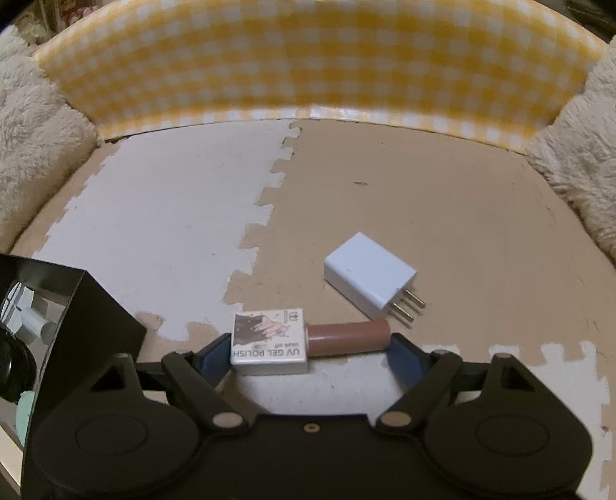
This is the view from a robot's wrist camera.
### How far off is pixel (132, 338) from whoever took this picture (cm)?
Somewhere near 15.1cm.

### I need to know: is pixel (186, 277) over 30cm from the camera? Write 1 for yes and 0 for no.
0

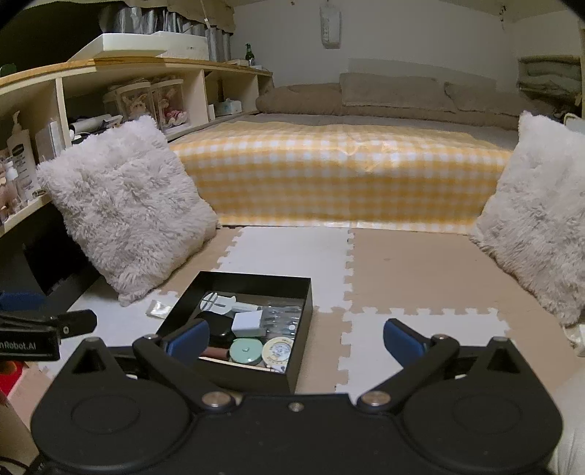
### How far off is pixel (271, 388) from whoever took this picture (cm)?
Somewhere near 29.8cm.

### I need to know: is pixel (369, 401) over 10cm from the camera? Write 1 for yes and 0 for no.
0

